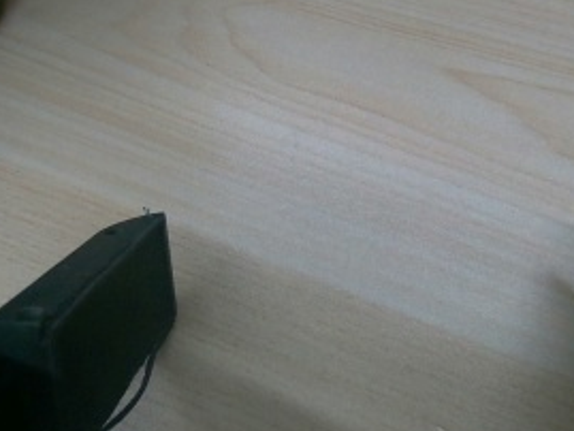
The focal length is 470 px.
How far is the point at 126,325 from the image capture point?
7.2 cm

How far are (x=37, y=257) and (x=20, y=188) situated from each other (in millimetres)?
21

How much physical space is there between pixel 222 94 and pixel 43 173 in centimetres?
4.9

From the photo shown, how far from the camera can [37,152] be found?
12.7 centimetres

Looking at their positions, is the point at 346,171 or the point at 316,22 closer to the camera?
the point at 346,171

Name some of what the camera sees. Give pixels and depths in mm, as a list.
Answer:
- table (400, 84): 125 mm

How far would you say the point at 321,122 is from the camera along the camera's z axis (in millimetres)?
122

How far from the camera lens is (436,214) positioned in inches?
4.23

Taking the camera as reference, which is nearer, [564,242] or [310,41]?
[564,242]

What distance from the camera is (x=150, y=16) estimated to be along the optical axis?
0.146 meters

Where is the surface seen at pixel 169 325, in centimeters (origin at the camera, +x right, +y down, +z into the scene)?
(-2.3, 2.2, 9.8)

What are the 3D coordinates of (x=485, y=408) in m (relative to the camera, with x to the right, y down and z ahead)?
(0.039, 0.038, 0.088)

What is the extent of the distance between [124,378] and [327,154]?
6.9cm

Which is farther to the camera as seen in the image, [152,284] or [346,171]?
[346,171]

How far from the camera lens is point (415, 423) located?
0.292ft

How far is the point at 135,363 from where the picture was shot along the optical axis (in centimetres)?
7.5

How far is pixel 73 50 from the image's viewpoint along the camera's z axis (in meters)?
0.143

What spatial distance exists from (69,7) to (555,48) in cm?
14.9
